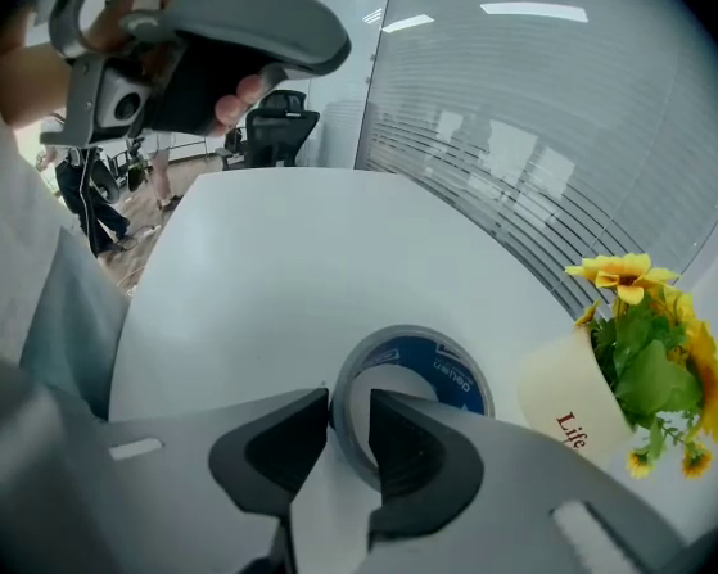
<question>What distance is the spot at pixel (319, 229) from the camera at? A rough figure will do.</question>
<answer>10 inches.</answer>
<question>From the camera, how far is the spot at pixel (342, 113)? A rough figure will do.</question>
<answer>34 inches.</answer>
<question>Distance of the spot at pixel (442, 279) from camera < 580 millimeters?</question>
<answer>Yes.</answer>
